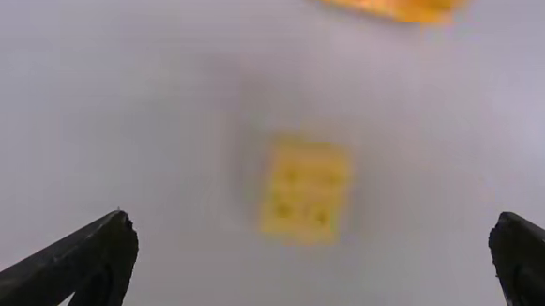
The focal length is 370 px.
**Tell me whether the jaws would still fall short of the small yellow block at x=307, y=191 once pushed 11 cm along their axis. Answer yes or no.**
No.

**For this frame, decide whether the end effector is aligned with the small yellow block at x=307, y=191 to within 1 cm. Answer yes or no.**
No.

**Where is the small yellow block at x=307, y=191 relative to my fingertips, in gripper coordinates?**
0.1 cm left, 3.0 cm down and 5.1 cm forward.

